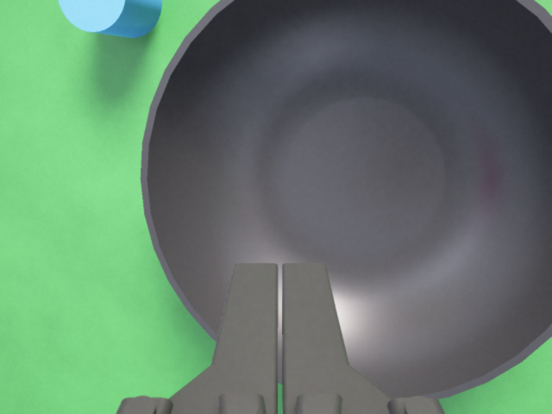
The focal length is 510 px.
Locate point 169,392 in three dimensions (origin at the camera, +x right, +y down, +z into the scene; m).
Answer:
(-0.059, 0.102, 0.282)

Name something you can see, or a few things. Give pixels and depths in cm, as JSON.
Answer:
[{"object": "bowl", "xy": [366, 174], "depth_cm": 22.3}]

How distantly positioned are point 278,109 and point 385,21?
0.057m

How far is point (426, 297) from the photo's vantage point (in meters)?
0.220

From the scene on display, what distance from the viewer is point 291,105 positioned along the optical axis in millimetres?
223

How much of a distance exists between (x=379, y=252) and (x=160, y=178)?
0.331ft

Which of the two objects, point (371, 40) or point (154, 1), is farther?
point (154, 1)

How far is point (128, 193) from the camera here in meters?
0.260

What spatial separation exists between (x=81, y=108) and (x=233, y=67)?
9.3cm

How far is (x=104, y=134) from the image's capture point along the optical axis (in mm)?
255

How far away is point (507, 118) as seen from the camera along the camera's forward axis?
19.4 centimetres

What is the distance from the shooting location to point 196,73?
0.657ft

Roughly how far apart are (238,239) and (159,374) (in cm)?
10.2

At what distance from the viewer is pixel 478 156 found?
0.681ft

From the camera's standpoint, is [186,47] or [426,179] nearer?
[186,47]

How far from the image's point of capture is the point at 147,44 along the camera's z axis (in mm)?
239

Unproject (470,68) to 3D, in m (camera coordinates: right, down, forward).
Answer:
(0.073, -0.052, 0.193)
